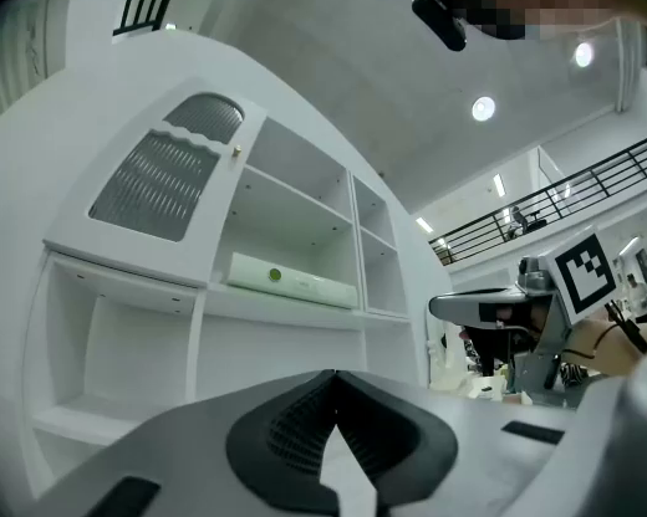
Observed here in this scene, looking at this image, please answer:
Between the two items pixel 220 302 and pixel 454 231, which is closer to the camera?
pixel 220 302

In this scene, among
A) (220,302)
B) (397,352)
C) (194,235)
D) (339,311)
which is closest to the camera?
(194,235)

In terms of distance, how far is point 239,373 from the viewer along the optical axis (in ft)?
1.50

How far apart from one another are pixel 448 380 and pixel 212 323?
5.114 ft

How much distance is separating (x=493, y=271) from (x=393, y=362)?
177.91 inches

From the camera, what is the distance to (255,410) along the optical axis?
0.188 ft

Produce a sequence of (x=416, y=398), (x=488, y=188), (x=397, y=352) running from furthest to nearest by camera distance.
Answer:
(x=488, y=188) > (x=397, y=352) > (x=416, y=398)

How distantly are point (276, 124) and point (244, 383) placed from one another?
0.87 meters

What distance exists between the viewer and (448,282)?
2.13 metres

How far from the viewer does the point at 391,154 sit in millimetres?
5122

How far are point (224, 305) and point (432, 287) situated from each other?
1.81 metres

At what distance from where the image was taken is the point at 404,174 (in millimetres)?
5490

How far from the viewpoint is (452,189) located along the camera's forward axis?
460.8cm

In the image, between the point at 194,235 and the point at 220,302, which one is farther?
the point at 220,302

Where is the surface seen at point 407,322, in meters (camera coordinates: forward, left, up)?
(0.669, -0.331, -0.250)

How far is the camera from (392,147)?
4890 millimetres

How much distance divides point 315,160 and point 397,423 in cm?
86.0

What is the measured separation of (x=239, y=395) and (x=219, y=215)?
0.35 meters

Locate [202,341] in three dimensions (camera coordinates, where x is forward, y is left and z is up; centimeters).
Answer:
(43.4, 33.2, -21.6)

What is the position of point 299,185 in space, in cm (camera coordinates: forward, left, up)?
(87.2, 11.6, 34.5)

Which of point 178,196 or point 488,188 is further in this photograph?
point 488,188

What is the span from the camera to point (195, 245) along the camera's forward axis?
292 mm

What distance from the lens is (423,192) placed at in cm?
520.8
